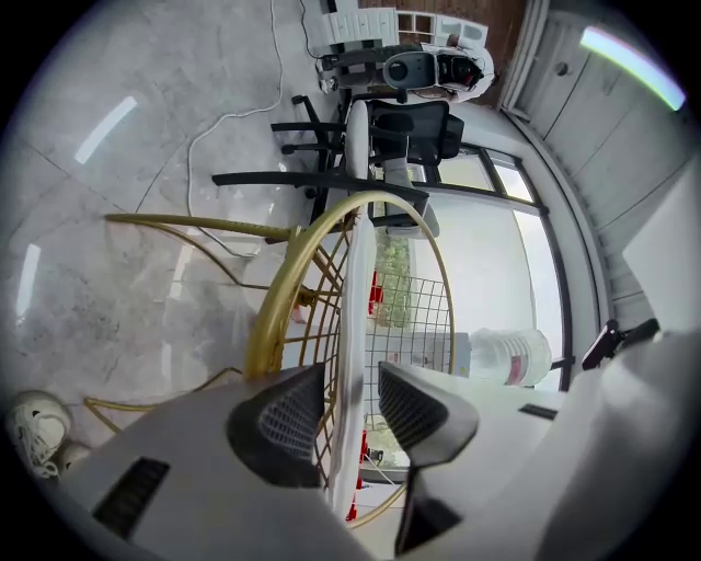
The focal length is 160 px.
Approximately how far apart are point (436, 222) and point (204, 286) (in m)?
0.996

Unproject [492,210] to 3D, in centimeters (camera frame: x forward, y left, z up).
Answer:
(138.6, -153.4, 73.4)

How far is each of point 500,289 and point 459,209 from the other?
2.901 feet

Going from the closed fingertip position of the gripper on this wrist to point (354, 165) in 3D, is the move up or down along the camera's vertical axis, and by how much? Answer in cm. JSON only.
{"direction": "up", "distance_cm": 34.8}

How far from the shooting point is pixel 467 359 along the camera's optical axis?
0.465m

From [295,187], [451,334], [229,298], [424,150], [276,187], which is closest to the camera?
[451,334]

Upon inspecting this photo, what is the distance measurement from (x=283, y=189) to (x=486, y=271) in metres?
1.711

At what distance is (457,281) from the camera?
1264 millimetres

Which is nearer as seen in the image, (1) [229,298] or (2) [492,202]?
(1) [229,298]

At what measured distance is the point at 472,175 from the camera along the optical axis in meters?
1.590

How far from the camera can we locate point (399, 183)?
2.481ft

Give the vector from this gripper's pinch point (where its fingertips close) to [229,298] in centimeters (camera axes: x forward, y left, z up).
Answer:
(40.3, 44.5, -2.0)

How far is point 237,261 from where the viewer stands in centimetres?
56.1

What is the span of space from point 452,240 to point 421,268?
0.443 metres

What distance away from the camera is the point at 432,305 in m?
1.232

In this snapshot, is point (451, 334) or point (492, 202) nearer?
point (451, 334)

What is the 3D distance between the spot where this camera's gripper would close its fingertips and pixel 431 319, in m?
1.291

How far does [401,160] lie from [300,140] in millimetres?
665

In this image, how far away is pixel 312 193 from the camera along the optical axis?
41.60 inches

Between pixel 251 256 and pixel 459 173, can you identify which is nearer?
pixel 251 256

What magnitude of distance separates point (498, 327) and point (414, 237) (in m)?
1.265

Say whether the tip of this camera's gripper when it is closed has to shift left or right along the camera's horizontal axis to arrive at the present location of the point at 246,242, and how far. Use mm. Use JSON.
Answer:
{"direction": "left", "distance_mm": 437}

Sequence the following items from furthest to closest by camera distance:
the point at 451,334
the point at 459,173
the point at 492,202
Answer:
1. the point at 459,173
2. the point at 492,202
3. the point at 451,334

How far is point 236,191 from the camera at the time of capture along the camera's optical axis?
0.528 meters

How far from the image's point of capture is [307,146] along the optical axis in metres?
0.745

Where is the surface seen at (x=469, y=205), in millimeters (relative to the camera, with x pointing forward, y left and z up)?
(1446, -1260, 778)

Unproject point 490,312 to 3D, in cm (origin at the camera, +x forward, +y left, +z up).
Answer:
(113.4, -117.8, -29.2)
